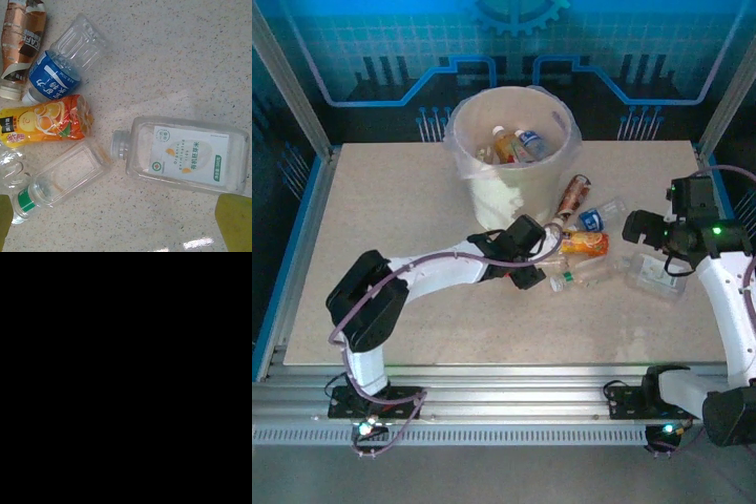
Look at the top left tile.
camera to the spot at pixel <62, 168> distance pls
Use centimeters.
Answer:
26.2 cm
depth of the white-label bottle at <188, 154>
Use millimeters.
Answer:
252 mm
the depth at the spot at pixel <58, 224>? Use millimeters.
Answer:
310 mm
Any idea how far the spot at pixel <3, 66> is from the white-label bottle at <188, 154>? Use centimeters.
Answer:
30.4 cm
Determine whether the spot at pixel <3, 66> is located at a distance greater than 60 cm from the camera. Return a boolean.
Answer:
false
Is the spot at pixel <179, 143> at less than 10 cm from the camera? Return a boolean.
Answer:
false
